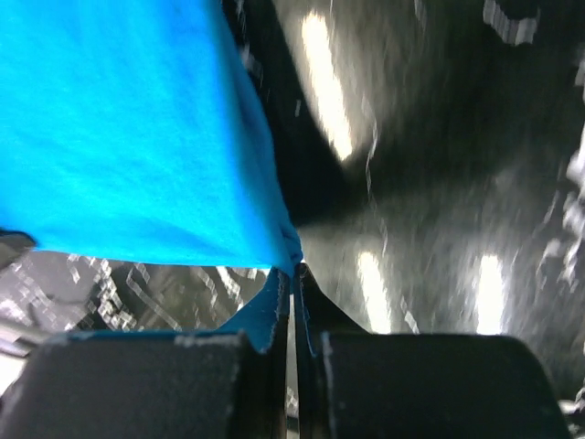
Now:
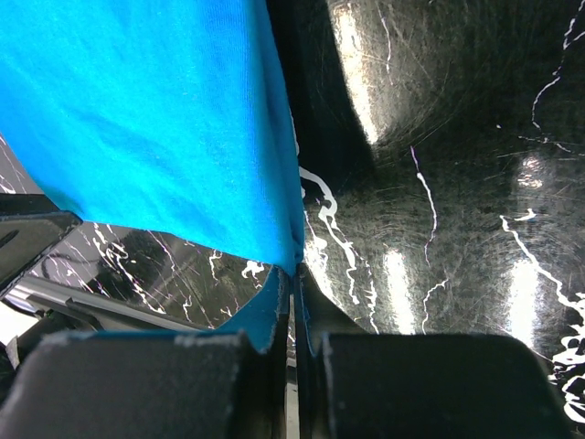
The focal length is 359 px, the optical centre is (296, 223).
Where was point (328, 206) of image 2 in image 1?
hidden
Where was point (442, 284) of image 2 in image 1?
hidden
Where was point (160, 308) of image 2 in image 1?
hidden
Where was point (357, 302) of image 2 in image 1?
hidden
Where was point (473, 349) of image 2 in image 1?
on the gripper
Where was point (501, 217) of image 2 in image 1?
hidden
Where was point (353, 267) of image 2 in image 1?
hidden
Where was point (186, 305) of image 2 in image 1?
hidden
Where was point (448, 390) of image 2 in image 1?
on the gripper
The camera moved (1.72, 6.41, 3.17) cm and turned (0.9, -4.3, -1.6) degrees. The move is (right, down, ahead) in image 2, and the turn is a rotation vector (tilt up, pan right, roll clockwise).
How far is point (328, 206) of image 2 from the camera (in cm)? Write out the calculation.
Match in image 1: hidden, so can't triangulate
Estimated depth ≈ 15.7 cm
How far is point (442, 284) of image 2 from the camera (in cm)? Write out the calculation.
Match in image 1: hidden, so can't triangulate
Estimated depth ≈ 15.2 cm
